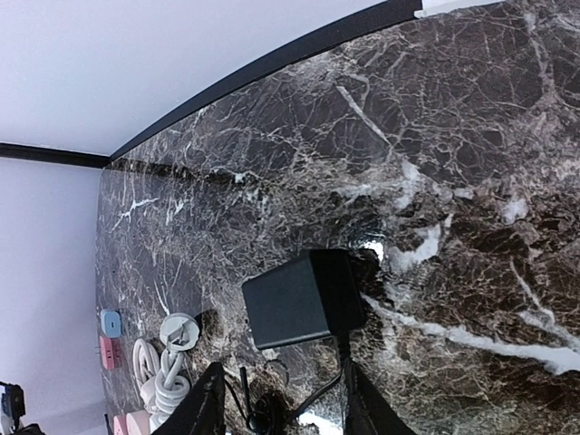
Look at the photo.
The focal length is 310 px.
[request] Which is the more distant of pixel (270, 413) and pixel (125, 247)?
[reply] pixel (125, 247)
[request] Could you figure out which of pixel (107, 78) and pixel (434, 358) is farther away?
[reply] pixel (107, 78)
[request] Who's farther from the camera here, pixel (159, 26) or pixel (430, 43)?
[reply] pixel (159, 26)
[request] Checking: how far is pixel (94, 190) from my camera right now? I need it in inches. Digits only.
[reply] 27.0
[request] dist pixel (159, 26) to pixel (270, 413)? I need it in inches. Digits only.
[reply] 10.3
